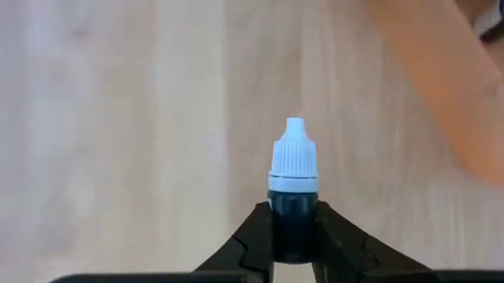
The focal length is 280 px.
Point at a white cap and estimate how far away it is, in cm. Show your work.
Pixel: (293, 155)
Opposite edges: (272, 155), (316, 155)
Apparent size = 316 - 272 = 44 px
Physical size ≈ 1.6 cm
Distance = focal length * physical size / apparent size = 280 * 1.6 / 44 = 10.2 cm
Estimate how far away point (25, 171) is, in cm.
20.1
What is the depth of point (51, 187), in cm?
19.8
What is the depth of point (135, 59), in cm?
18.9
